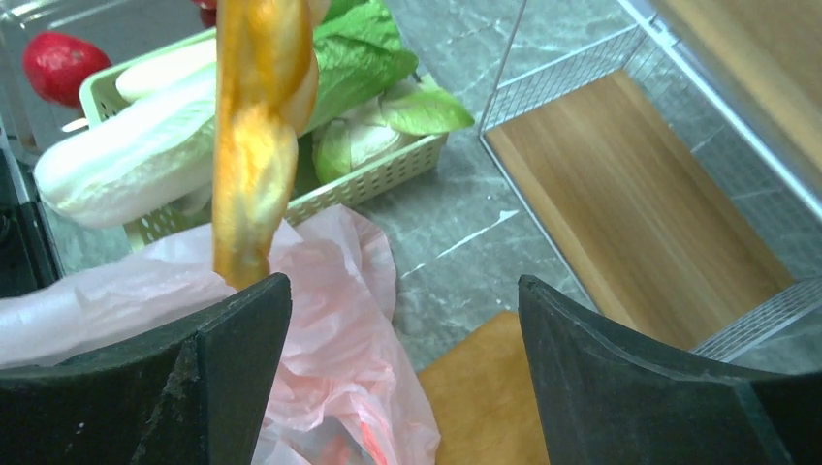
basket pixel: column 378, row 174
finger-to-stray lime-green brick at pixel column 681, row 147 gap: not found
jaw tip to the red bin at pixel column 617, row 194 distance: can't see any red bin
